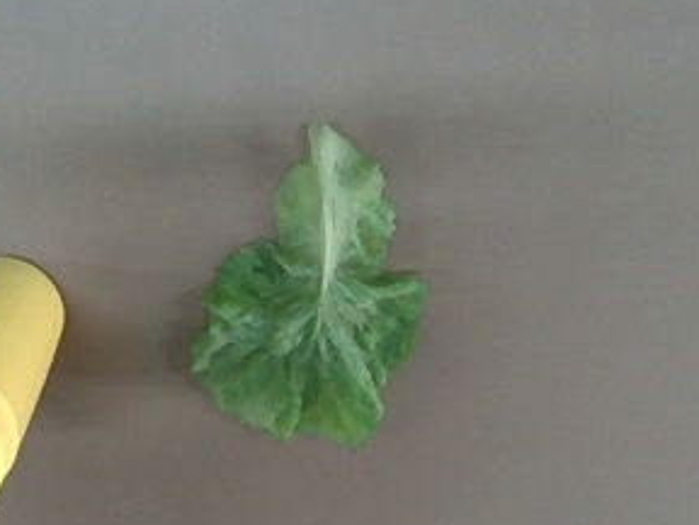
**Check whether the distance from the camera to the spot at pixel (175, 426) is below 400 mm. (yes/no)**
no

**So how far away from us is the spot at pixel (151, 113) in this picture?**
about 468 mm

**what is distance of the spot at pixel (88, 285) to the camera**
about 488 mm

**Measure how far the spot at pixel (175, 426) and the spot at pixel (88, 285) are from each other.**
about 95 mm

